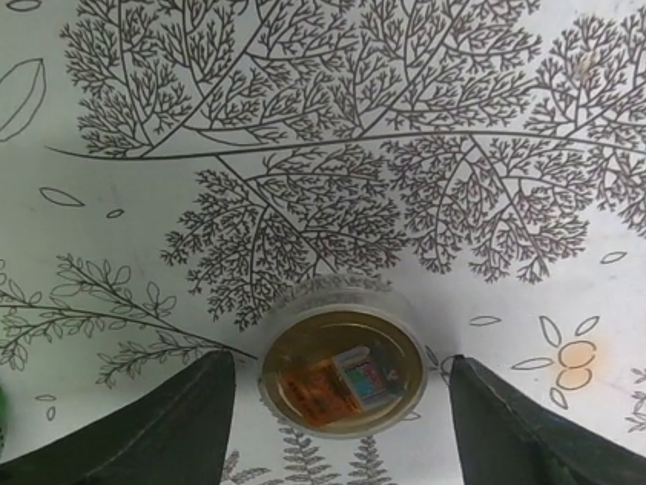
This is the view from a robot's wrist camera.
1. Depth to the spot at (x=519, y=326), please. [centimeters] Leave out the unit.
14.5
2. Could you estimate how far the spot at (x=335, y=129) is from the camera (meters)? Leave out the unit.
0.123
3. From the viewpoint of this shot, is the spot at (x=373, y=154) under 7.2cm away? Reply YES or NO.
NO.
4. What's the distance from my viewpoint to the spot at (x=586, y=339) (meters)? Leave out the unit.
0.147
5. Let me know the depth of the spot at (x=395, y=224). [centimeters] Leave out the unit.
13.3
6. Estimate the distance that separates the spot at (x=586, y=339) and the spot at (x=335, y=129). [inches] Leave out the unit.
3.3
